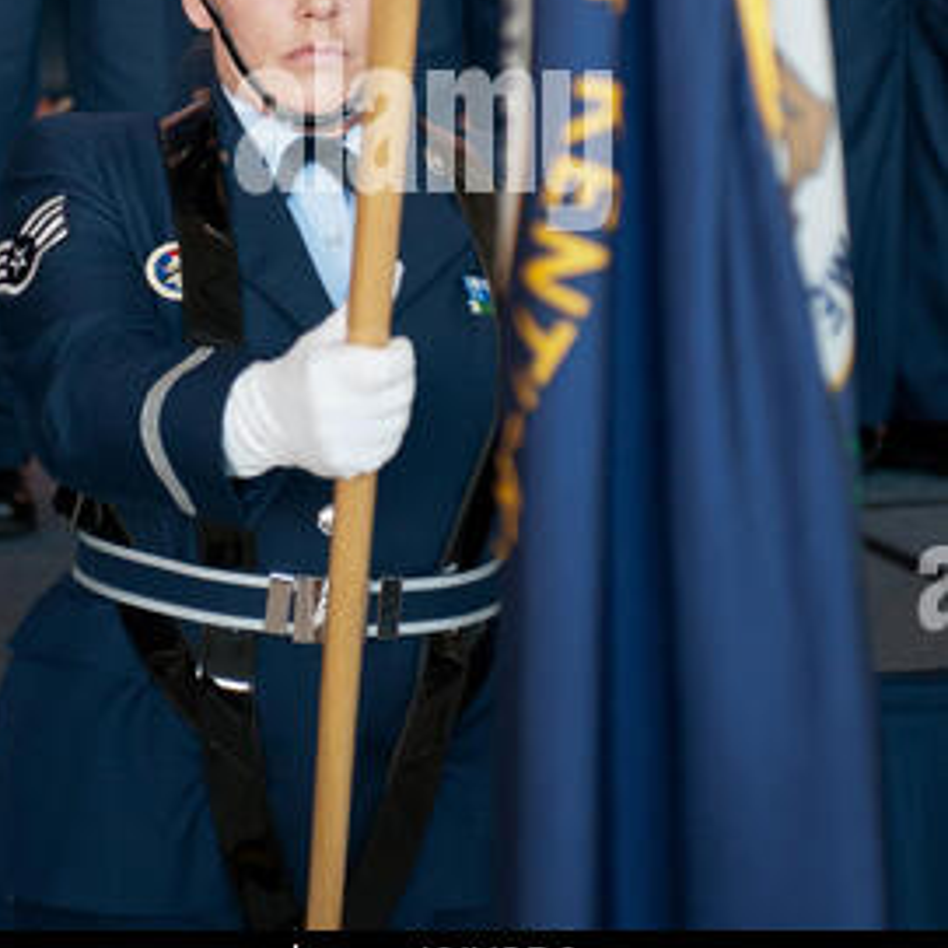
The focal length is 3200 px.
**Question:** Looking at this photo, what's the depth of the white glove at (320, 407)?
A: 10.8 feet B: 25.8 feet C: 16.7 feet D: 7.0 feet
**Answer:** D

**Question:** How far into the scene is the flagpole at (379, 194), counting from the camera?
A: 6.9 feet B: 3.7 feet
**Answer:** A

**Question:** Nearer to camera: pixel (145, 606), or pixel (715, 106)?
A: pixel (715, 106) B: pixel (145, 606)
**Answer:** A

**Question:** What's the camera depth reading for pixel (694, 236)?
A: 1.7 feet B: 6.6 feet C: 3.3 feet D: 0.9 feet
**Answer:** B

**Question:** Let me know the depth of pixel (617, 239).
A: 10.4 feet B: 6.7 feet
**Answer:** B

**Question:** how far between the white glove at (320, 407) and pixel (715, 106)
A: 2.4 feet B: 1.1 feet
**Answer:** B

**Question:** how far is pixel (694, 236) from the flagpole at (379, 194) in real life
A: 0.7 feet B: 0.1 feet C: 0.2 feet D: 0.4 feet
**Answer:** A

